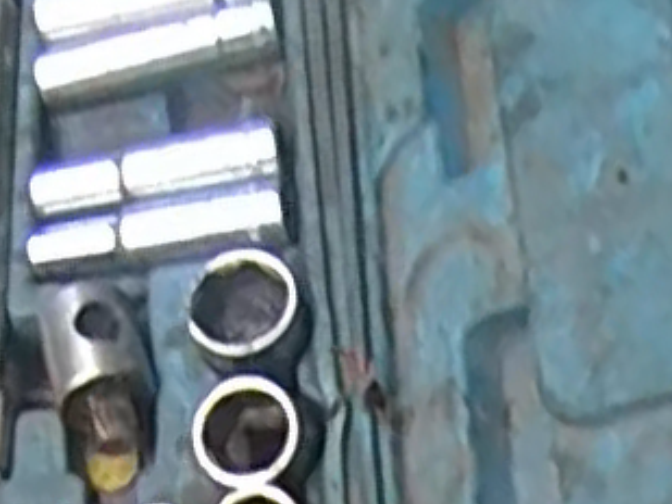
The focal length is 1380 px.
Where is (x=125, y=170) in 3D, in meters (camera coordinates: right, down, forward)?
(-0.052, -0.020, 0.338)

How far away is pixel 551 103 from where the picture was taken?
30.2cm

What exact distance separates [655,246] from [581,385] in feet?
0.096

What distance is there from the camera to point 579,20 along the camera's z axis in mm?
305

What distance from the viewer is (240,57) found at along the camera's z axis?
35.9 cm

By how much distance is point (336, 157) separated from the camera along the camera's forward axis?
33.4cm

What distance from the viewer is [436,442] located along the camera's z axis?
294mm

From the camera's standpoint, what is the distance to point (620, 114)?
0.290 m

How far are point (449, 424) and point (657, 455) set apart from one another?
47mm

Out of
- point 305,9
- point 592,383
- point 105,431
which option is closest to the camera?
point 592,383

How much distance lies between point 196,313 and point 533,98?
86 mm

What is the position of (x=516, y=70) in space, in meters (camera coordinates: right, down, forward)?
(0.038, -0.039, 0.311)

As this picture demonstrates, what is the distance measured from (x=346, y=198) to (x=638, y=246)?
0.075 m

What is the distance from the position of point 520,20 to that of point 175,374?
0.109 m

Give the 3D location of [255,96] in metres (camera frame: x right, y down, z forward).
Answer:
(-0.021, -0.040, 0.361)

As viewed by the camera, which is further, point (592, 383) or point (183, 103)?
point (183, 103)

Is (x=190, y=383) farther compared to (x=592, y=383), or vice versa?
(x=190, y=383)

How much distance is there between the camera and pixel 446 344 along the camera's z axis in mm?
303

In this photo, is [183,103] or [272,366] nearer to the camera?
[272,366]

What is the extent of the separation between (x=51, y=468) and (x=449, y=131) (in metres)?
0.120

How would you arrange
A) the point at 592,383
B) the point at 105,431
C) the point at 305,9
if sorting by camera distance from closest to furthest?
the point at 592,383, the point at 105,431, the point at 305,9

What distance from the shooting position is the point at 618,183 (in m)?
0.286

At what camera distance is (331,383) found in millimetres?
305
